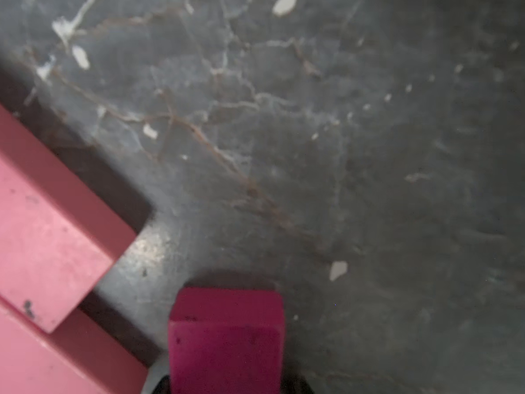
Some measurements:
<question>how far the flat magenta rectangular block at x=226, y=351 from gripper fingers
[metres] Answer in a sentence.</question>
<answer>The Euclidean distance from the gripper fingertips to the flat magenta rectangular block at x=226, y=351 is 0.029 m.</answer>
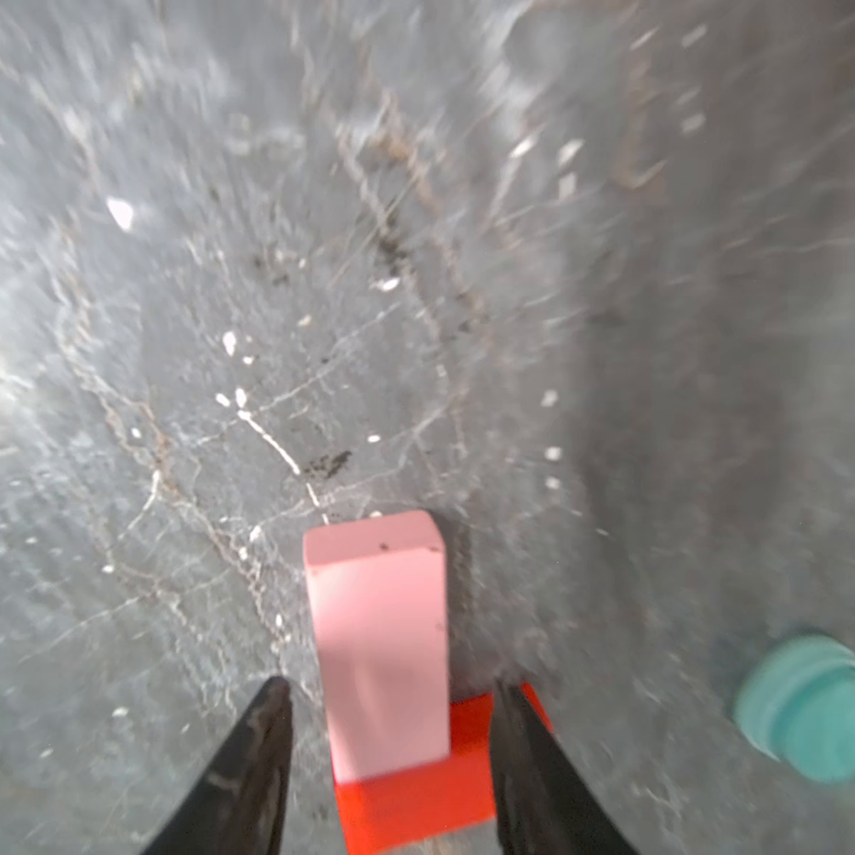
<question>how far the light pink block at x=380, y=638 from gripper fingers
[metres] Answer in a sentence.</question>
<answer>The Euclidean distance from the gripper fingertips to the light pink block at x=380, y=638 is 0.015 m.</answer>
